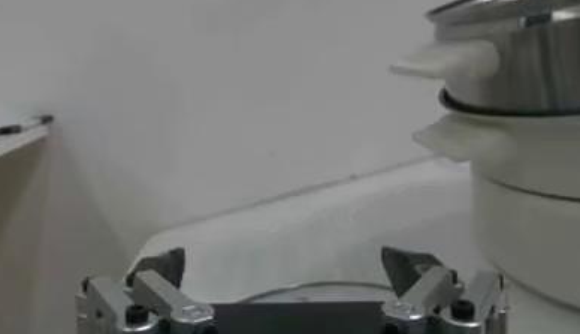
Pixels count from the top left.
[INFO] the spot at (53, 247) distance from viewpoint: 759 mm
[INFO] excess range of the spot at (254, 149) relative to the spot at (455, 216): 185 mm
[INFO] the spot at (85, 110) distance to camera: 699 mm
